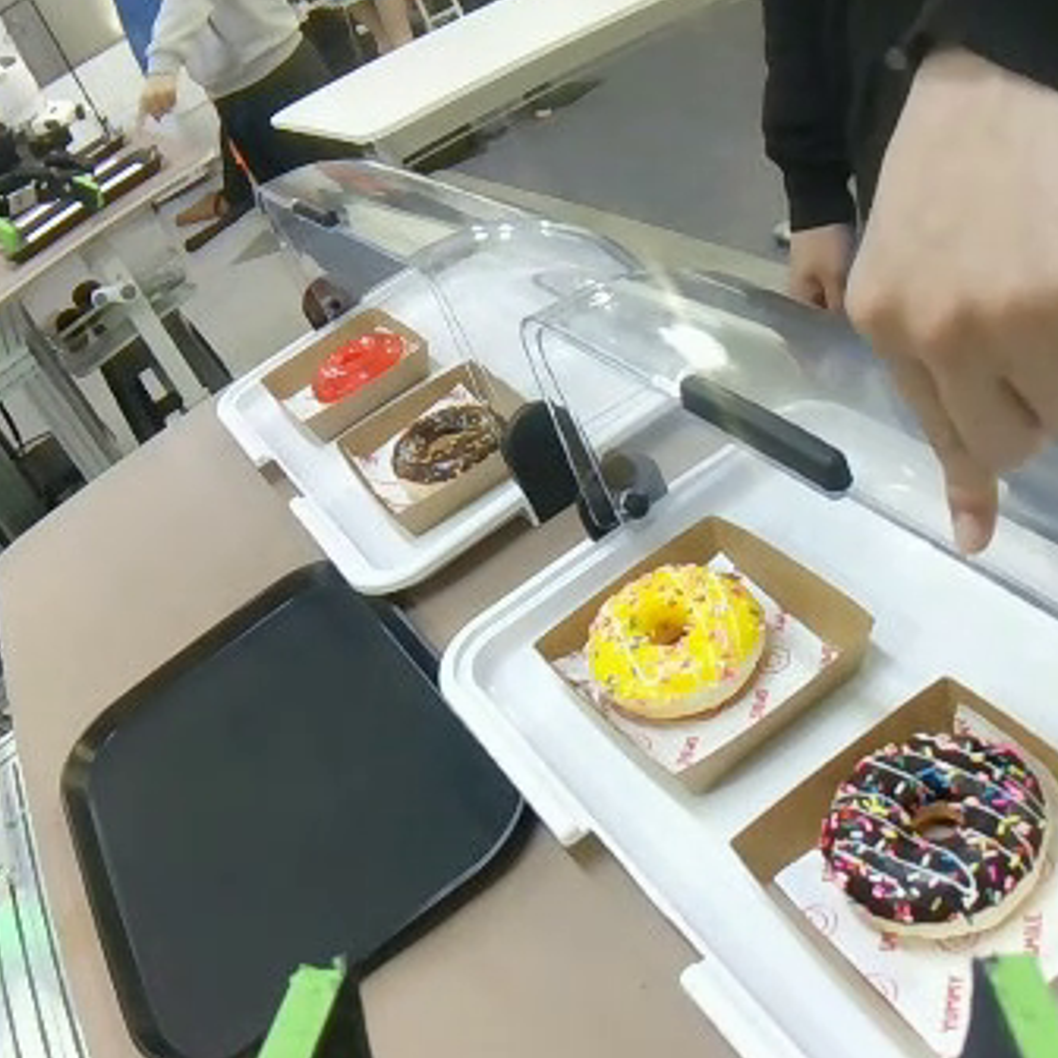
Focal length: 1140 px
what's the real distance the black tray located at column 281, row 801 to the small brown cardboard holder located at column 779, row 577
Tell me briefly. Around 320 mm.
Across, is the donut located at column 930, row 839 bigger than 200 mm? No.
